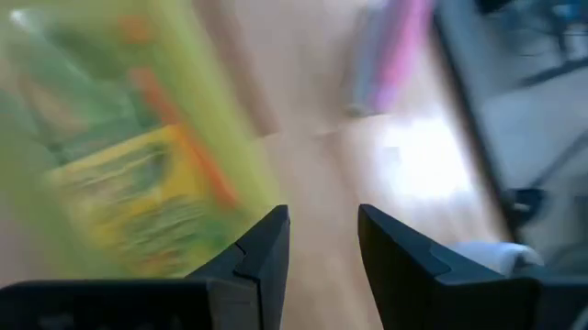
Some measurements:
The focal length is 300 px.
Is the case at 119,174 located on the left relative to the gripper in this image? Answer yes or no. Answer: yes
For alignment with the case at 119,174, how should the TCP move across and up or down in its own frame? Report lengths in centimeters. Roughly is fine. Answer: left: 14 / down: 2
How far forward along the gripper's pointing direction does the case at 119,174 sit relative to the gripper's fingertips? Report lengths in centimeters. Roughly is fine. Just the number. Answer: 10
